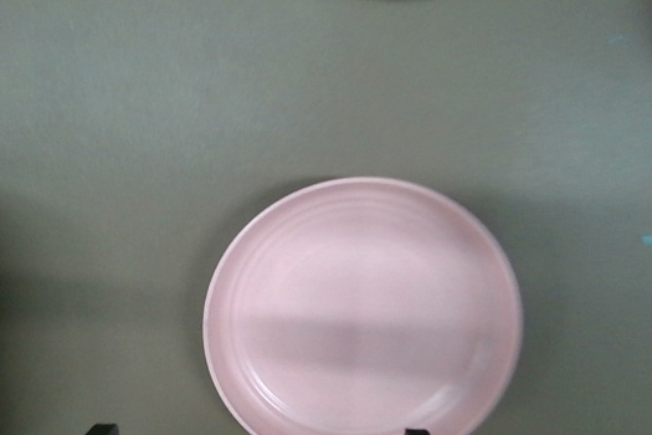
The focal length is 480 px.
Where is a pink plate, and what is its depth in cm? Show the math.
Position in the image: (364, 316)
Opposite edges: (204, 325), (520, 325)
Size in the image = 520 − 204 = 316 px
Physical size ≈ 20.2 cm
Distance from the camera = focal length × physical size ÷ size in the image = 480 × 20.2 ÷ 316 = 30.7 cm
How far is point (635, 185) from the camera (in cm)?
29.2
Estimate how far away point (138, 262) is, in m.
0.314
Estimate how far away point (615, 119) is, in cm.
28.3
